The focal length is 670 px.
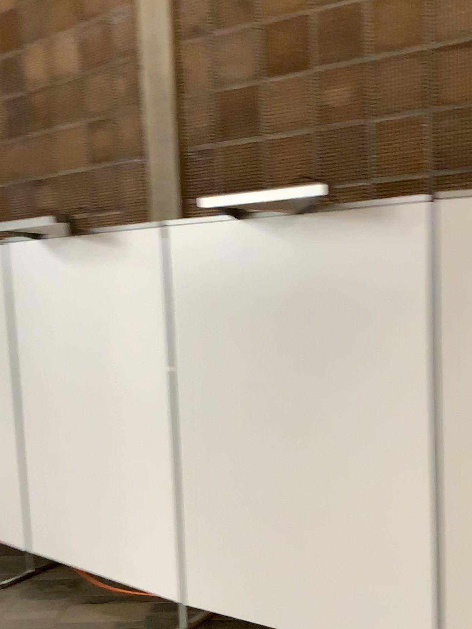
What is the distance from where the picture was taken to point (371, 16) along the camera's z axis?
9.34ft

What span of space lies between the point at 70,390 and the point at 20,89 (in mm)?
1877

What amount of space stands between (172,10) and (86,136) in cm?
84

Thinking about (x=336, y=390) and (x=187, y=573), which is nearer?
(x=336, y=390)

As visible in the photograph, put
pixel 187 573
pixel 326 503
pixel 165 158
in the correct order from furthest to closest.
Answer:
pixel 165 158 > pixel 187 573 > pixel 326 503

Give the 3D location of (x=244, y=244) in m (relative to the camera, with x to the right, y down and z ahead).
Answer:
(0.04, -0.30, 2.89)

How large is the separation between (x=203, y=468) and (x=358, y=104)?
175cm

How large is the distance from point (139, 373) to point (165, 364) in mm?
181

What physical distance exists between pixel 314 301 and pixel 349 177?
61 centimetres

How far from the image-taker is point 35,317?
3754mm

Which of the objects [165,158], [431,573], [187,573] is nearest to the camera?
[431,573]

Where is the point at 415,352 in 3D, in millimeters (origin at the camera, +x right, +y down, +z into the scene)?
(677, 141, 2512)

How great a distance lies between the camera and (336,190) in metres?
2.90

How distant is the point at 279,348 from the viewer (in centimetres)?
282

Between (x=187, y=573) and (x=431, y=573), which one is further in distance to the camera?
(x=187, y=573)

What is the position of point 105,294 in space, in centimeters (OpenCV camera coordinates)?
(-65, -10, 338)

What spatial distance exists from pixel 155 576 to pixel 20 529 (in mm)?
1181

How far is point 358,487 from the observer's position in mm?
2673

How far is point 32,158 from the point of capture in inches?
162

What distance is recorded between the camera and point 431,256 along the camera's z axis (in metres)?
2.47

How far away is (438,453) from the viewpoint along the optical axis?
2492 mm

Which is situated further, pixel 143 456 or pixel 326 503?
pixel 143 456

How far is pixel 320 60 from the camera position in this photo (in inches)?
117
